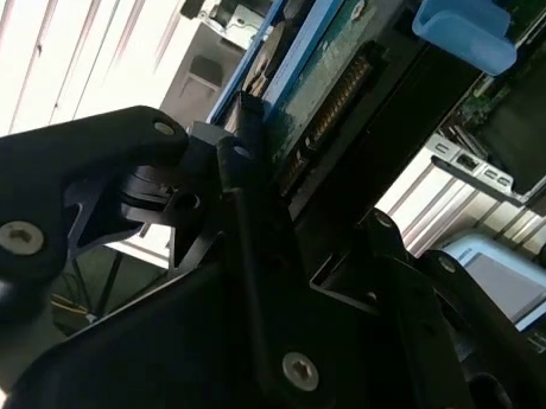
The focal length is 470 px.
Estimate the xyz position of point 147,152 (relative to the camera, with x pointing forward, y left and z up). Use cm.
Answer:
(10.0, 2.7, 1.1)

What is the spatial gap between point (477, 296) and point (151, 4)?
1.514ft

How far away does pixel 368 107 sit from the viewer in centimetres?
10.7

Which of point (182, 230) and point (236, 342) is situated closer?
point (236, 342)

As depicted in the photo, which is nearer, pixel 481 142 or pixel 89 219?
pixel 89 219

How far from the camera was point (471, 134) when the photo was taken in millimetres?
539

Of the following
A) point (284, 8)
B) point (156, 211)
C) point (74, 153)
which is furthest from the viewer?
point (284, 8)

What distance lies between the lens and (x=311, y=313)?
7.7 centimetres

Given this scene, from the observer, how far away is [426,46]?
99 millimetres

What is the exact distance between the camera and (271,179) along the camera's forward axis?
115mm

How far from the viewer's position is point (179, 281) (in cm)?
8.0

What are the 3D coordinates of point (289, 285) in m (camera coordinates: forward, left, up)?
(0.081, -0.003, -0.013)

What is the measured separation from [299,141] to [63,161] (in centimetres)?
5.6

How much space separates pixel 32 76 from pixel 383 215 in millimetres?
512

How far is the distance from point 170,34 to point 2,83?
0.676ft

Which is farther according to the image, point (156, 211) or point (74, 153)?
point (156, 211)

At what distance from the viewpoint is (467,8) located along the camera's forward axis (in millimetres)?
95

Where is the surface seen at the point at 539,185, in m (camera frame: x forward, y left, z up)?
(0.418, -0.234, 0.017)

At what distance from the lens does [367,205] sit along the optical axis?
4.69 inches

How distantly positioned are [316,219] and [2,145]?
74 mm

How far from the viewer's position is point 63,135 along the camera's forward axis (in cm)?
9.0

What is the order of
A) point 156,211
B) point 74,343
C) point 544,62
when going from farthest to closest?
point 544,62, point 156,211, point 74,343

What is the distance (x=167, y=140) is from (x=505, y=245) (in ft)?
2.25
